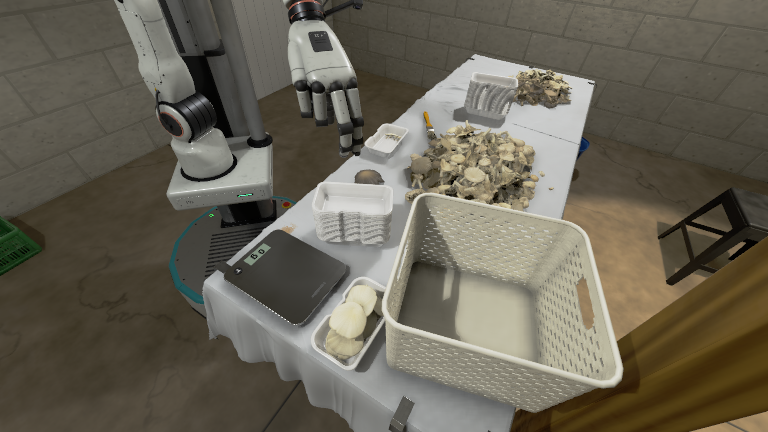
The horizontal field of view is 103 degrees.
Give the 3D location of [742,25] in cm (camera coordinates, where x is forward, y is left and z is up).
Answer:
(190.3, -223.5, 118.7)

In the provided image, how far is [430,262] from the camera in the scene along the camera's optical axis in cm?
71.2

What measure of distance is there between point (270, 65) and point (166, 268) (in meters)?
2.104

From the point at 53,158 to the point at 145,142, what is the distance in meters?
0.491

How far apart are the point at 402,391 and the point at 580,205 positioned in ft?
6.558

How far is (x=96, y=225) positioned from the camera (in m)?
1.728

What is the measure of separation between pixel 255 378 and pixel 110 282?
91.8 centimetres

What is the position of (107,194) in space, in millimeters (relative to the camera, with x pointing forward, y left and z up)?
(1907, 1726, 134)

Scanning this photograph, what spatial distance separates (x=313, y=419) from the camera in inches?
44.30

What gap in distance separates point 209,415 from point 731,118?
358.9cm

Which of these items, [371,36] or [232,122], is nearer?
[232,122]

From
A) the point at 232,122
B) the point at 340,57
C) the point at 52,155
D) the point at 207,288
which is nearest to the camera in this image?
the point at 340,57

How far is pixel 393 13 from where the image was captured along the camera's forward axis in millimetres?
2930

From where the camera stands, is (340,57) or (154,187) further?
(154,187)

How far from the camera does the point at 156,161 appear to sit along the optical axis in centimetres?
216.1

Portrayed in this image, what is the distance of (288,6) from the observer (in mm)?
539

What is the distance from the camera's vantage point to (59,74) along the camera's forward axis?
5.495ft

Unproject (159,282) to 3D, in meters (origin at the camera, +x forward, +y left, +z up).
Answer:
(1.493, 1.097, -0.325)

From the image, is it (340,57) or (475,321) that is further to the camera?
(475,321)

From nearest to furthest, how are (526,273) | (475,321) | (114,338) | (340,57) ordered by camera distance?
(340,57), (475,321), (526,273), (114,338)

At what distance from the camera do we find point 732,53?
199.3 centimetres

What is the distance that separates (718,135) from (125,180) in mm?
4206

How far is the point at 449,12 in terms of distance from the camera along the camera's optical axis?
268.3cm
